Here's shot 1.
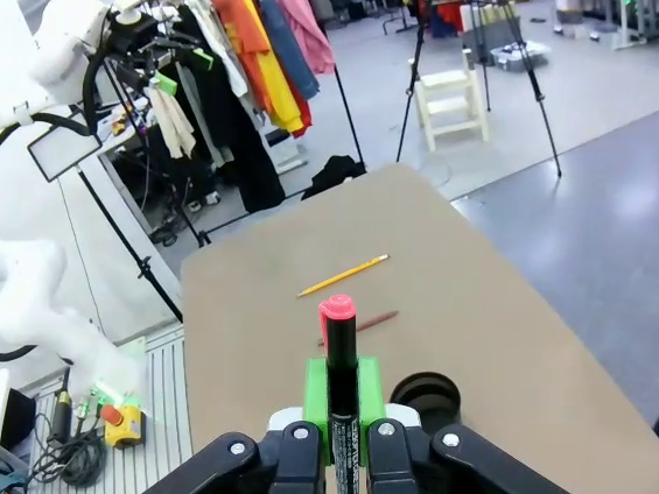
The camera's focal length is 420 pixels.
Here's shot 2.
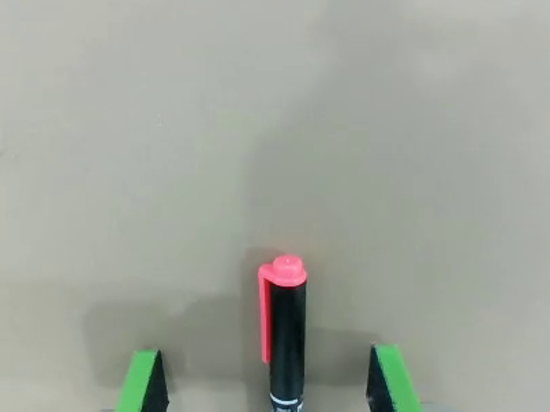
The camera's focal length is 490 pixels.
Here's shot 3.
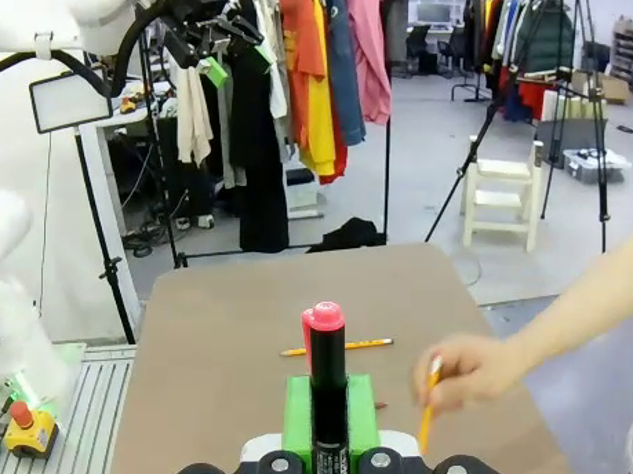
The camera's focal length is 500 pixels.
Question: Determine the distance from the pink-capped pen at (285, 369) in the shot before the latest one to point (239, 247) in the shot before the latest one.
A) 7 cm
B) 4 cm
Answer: B

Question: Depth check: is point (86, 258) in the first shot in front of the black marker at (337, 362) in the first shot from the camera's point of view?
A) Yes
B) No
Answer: B

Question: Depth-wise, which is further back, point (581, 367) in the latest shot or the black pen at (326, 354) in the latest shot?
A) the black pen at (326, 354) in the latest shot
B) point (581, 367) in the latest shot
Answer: B

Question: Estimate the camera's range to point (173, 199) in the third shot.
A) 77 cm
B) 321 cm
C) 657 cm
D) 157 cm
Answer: B

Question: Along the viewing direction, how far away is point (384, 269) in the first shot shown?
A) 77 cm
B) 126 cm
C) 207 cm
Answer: A

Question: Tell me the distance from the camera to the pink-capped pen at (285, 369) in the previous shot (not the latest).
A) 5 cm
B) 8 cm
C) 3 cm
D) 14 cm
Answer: D

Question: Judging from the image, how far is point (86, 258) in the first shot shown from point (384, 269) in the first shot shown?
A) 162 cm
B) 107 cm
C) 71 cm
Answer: A

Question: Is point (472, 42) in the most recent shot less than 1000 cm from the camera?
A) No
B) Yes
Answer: B

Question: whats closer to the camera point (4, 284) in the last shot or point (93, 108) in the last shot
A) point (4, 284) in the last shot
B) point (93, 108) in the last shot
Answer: A

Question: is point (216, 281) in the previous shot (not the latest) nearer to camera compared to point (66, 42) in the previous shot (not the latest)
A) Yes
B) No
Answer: B

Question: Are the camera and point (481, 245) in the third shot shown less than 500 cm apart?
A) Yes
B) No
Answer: A

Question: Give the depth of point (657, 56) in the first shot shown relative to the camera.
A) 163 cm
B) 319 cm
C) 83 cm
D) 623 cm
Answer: B

